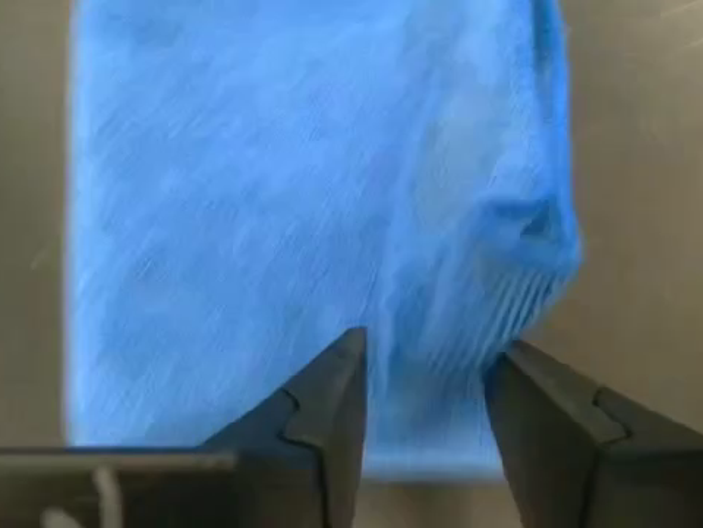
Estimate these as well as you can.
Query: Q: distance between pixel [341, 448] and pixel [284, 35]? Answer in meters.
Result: about 0.119 m
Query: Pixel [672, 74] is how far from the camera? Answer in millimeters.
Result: about 151 mm
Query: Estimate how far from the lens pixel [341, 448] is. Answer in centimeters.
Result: about 7.2 cm
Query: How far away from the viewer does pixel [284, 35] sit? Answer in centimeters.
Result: about 14.1 cm
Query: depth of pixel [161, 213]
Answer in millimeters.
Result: about 141 mm
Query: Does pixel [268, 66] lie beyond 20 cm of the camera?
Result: nope
